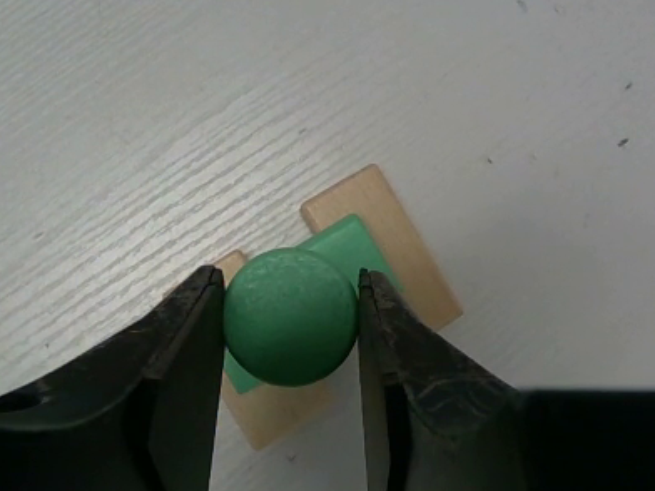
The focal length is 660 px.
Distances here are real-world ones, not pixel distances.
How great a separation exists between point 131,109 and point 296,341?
5.22 inches

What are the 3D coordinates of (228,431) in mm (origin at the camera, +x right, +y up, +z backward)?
(-34, -64, -227)

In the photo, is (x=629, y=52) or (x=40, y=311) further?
(x=629, y=52)

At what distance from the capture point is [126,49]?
0.762ft

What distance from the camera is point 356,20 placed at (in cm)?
23.9

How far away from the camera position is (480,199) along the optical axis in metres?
0.238

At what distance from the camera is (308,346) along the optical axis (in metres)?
0.137

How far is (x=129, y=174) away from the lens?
0.230 meters

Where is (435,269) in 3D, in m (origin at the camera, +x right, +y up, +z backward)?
(0.036, -0.008, -0.221)

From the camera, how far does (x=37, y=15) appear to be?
0.231 m

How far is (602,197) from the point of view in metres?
0.241

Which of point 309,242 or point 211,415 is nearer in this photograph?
point 211,415

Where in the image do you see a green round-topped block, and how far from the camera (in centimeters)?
(291, 318), 13.7 centimeters

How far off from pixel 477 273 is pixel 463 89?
6.7 centimetres

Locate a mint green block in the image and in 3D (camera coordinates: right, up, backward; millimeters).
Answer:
[361,249], at (11, -1, -205)

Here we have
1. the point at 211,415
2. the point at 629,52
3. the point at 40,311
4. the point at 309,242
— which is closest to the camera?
the point at 211,415

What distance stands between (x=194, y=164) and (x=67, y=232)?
5.0 centimetres

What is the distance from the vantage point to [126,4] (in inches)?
9.18

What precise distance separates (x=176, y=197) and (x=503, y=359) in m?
0.129
